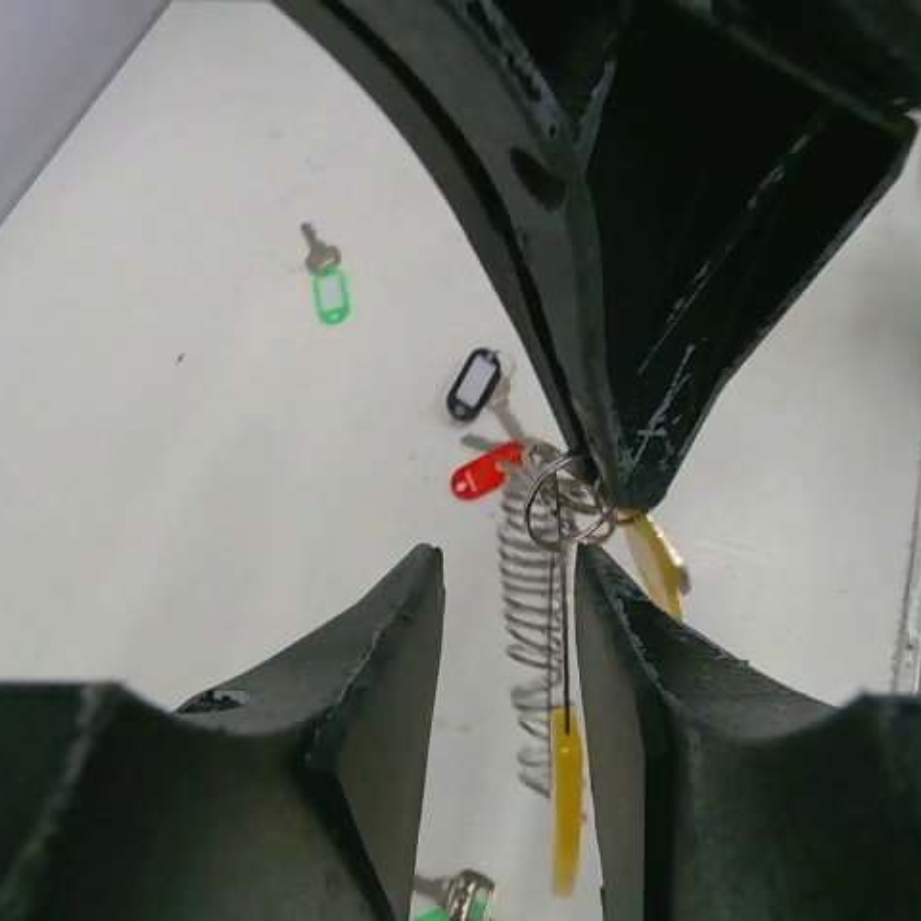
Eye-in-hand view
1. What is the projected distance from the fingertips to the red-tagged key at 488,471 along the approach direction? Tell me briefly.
Something like 193 millimeters.
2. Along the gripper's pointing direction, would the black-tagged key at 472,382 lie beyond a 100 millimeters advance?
yes
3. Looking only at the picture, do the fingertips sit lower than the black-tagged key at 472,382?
Yes.
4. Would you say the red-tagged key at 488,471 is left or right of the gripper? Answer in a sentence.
The answer is left.
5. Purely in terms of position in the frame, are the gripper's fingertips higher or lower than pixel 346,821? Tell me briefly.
In the frame, the gripper's fingertips appear higher than pixel 346,821.
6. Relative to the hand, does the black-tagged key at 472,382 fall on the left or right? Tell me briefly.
Left, that's it.
